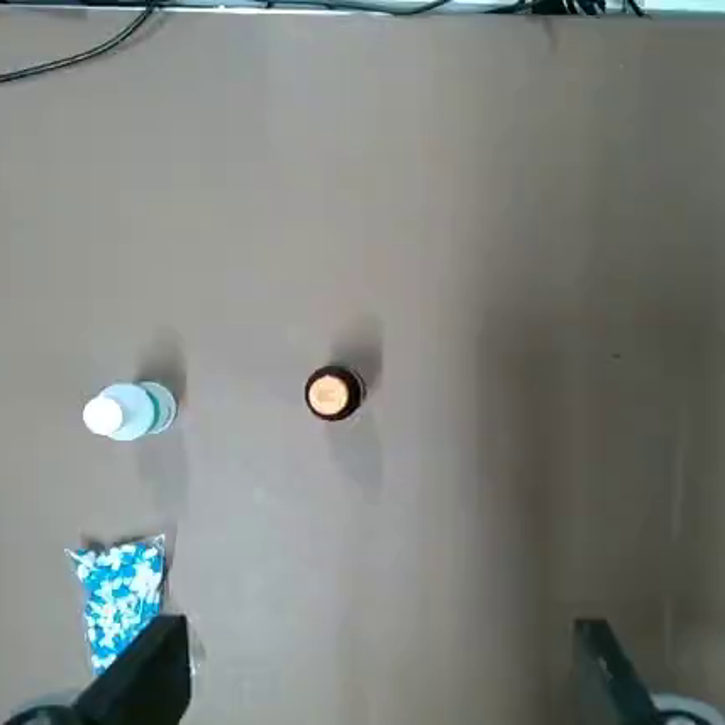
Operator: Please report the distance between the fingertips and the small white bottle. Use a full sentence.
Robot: The gap from the gripper tips to the small white bottle is around 40.9 cm.
